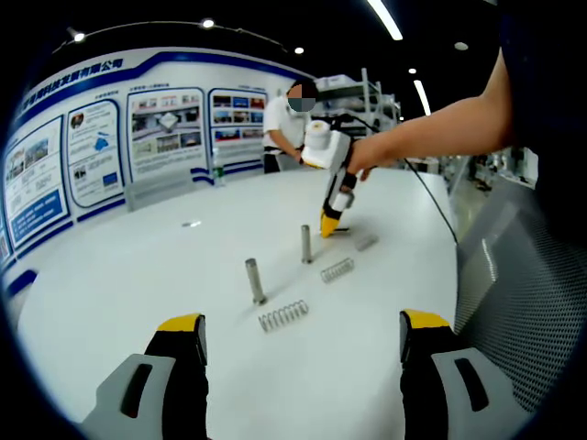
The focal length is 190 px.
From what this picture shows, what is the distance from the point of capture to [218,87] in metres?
1.82

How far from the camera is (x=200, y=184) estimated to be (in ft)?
6.82

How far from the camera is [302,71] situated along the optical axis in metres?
2.71

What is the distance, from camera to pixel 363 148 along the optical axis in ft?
0.90

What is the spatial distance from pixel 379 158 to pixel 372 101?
287.7 centimetres

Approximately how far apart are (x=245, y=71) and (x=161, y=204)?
2.35 metres

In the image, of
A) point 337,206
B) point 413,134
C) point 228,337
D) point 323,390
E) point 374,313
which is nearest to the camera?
point 323,390

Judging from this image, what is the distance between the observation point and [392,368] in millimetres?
121

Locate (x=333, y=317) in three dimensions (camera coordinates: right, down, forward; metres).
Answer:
(0.036, 0.098, 0.188)

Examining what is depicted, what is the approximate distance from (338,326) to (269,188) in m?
0.75

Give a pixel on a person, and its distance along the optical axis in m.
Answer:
(284, 128), 1.347 m

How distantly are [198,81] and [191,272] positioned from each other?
7.978 ft

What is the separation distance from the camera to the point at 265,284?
248 mm

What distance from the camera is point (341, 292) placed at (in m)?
0.22

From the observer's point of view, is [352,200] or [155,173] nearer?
[352,200]

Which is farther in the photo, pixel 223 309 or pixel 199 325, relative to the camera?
pixel 223 309

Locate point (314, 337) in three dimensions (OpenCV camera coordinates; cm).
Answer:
(1.4, 10.9, 16.6)

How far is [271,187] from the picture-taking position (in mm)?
874
